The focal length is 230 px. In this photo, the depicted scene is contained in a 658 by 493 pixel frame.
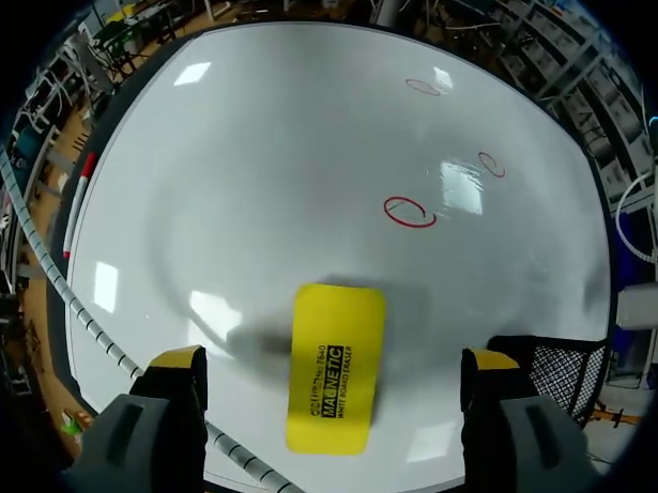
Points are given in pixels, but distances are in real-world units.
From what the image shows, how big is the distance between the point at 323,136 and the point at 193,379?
177 mm

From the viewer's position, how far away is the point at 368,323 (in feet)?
0.370

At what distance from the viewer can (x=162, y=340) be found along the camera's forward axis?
0.414 feet

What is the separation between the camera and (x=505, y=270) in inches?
5.97

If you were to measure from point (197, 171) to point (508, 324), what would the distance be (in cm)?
29.4

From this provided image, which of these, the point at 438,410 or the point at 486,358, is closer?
the point at 486,358

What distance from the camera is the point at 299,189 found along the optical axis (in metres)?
0.155

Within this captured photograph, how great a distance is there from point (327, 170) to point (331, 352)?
0.122m

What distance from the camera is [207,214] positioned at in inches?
5.81

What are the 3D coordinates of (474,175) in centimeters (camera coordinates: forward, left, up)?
(16.8, -13.2, 6.6)

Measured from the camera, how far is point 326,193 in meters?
0.155

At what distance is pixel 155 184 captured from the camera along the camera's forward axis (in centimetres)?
15.1

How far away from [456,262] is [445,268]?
11 millimetres

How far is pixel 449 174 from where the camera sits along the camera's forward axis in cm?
16.6

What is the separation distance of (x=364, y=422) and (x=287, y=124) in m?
0.221

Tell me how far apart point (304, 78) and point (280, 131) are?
7.8cm

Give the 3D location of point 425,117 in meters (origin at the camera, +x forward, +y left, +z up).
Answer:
(0.179, -0.092, 0.126)

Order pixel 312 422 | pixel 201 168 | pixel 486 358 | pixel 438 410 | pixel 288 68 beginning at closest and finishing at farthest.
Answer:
pixel 486 358 < pixel 312 422 < pixel 438 410 < pixel 201 168 < pixel 288 68

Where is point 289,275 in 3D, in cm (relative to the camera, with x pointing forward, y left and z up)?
(14.2, 2.5, -1.8)

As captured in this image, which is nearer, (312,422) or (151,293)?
(312,422)

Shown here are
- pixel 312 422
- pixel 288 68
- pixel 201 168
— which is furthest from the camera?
pixel 288 68

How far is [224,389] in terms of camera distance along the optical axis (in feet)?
0.403
